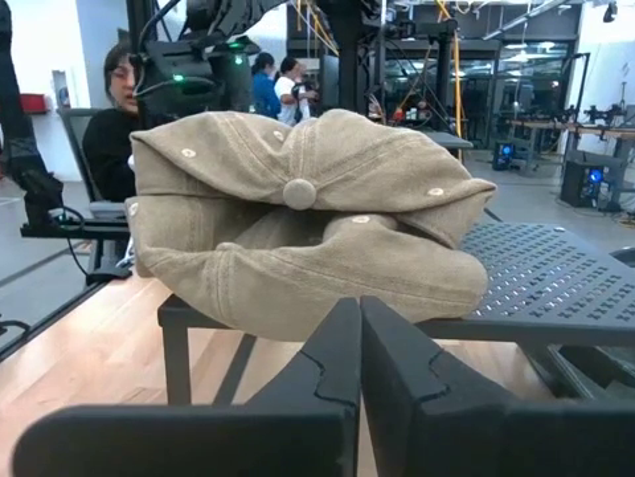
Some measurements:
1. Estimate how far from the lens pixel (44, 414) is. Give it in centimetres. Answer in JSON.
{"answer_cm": 36.0}
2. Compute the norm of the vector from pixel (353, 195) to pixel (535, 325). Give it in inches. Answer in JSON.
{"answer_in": 4.7}
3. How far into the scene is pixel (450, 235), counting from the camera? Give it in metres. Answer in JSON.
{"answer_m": 0.230}
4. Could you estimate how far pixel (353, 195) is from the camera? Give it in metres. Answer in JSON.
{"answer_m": 0.227}
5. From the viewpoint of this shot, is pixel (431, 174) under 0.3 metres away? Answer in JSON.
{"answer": true}
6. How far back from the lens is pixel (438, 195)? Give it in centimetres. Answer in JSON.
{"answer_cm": 22.7}
